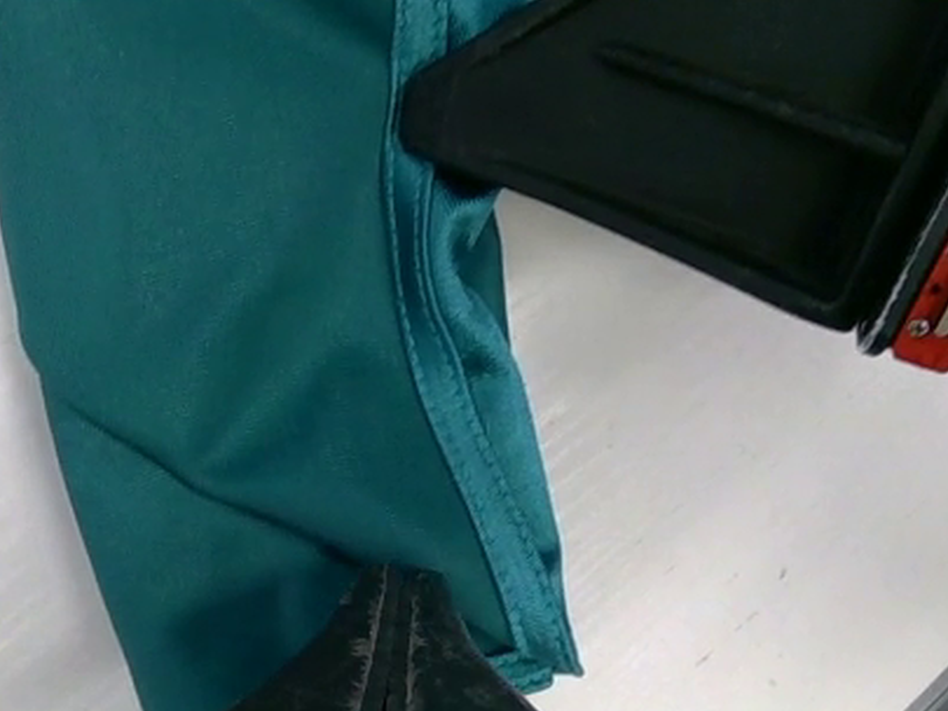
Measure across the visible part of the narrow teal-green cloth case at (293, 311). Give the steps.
True size ~ 8.3 cm
Edges: (22, 328), (501, 299)
Size in the image = sqrt((501 - 22)**2 + (328 - 299)**2) = 480 px
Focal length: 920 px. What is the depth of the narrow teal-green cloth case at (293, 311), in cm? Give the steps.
Depth = focal length * true size / size in the image = 920 * 8.3 / 480 = 15.9 cm
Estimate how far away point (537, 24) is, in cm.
13.8
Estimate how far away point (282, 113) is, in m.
0.148
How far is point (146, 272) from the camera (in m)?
0.147
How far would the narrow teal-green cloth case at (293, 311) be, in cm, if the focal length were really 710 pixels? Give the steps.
Depth = focal length * true size / size in the image = 710 * 8.3 / 480 = 12.3 cm
